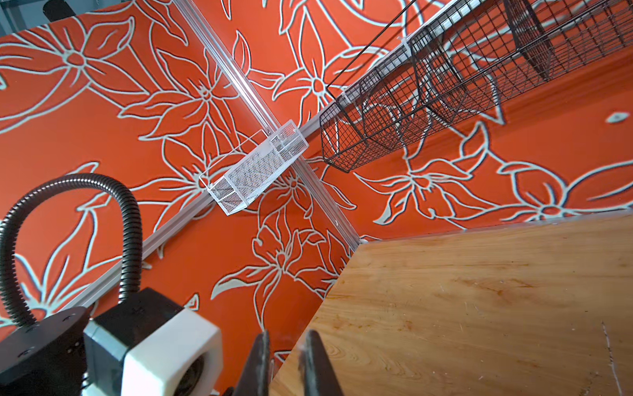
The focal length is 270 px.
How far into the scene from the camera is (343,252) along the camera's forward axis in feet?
3.016

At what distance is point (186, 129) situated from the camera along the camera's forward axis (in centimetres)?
68.0

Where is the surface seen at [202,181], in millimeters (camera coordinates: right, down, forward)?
(-308, -42, 675)

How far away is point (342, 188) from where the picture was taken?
843mm

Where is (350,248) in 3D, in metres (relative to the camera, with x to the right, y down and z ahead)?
(0.111, 0.162, 0.932)

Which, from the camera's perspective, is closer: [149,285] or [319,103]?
[149,285]

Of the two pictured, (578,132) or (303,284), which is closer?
(578,132)

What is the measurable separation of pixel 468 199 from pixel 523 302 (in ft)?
0.785

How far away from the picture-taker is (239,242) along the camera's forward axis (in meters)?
0.705

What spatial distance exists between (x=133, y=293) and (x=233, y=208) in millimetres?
533

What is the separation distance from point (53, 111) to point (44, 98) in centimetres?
3.0

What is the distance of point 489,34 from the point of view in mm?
441

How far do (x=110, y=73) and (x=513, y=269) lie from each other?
0.934m

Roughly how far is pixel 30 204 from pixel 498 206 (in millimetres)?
713

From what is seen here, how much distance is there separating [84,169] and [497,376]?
810 mm

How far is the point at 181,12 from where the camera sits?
739mm

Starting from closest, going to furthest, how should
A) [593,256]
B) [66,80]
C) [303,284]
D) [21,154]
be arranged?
[593,256] < [21,154] < [66,80] < [303,284]

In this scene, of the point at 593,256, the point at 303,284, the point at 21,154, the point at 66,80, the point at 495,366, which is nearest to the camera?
the point at 495,366

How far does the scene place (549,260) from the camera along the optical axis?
472mm

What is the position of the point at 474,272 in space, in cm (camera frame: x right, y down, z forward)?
(29.3, 13.2, 53.9)

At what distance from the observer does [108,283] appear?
49.7 cm

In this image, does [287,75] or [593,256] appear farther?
[287,75]

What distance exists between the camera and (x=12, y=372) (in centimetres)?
11.9
